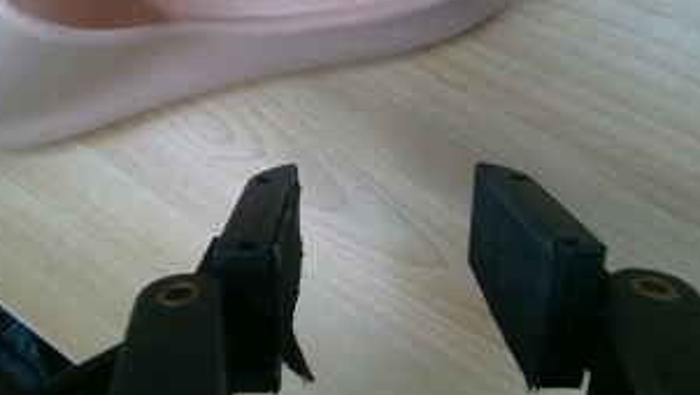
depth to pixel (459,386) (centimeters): 18.1
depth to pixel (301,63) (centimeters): 16.9
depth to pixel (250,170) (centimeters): 18.9
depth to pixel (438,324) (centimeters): 18.1
